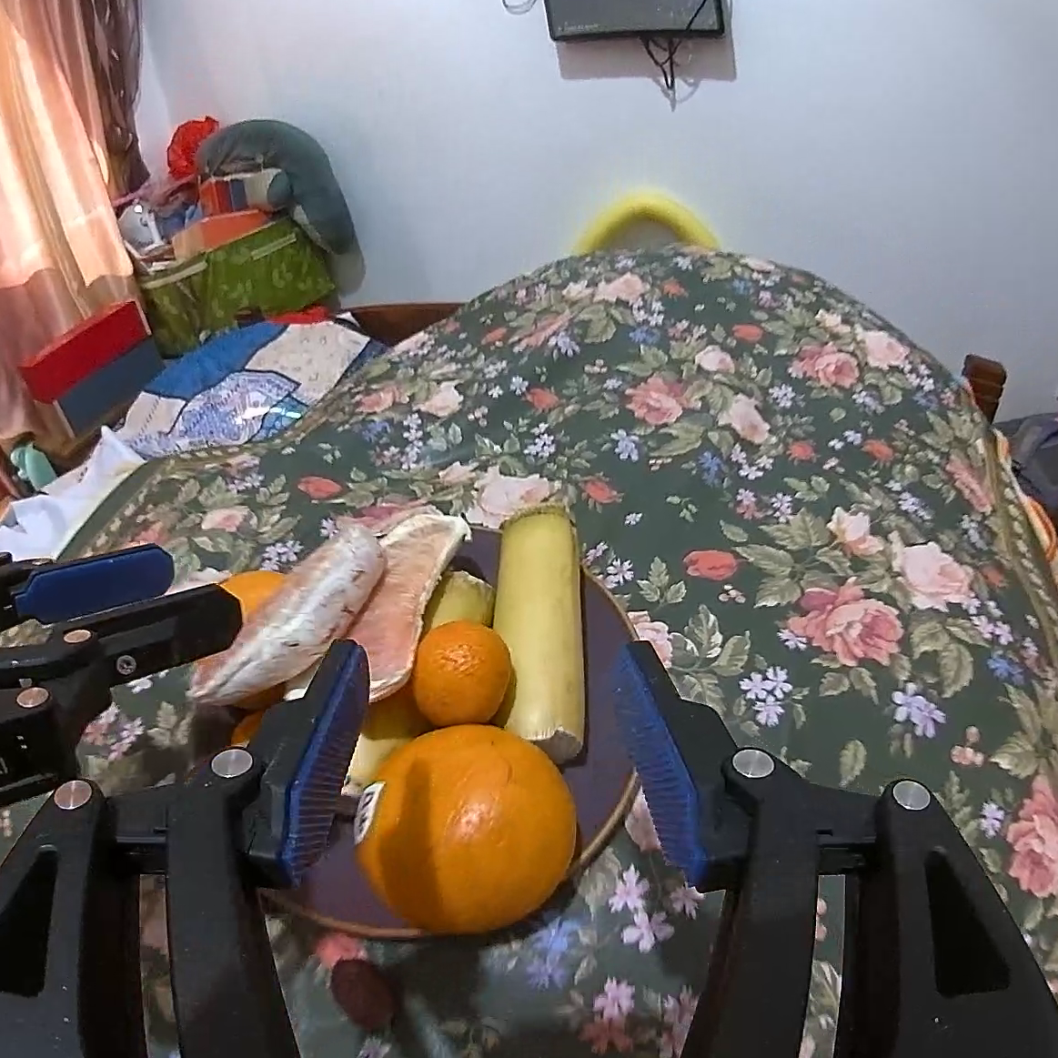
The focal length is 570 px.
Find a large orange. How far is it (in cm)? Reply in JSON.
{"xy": [466, 821], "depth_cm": 13.3}
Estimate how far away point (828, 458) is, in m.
0.323
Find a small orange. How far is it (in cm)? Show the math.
Position in the image: (460, 669)
Endpoints: (413, 673), (511, 673)
Size in the image = 511 - 413 = 98 px
Real size ~ 3.2 cm
Depth = focal length * real size / size in the image = 570 * 3.2 / 98 = 18.6 cm
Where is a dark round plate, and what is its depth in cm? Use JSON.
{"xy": [334, 894], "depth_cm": 16.1}
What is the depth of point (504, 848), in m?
0.129
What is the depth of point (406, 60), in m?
1.116
